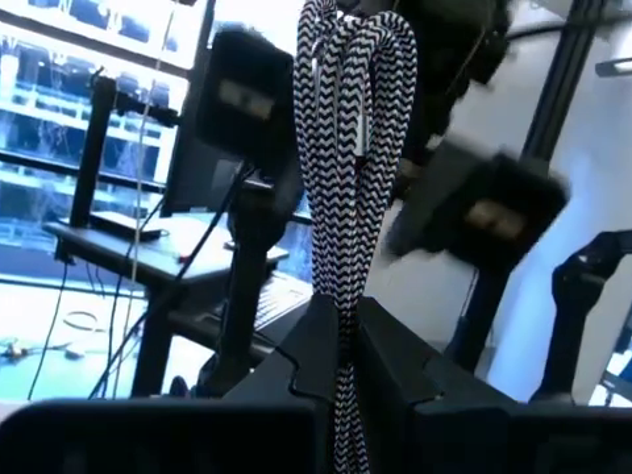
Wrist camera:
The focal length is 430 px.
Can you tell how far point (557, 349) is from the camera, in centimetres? 84.2 cm
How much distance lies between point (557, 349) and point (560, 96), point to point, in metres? 0.501 m
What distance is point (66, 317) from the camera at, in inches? 103.2 in
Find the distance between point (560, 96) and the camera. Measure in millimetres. 593 mm
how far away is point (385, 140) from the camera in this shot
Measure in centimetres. 10.0 cm
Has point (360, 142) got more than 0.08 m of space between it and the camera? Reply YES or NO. YES
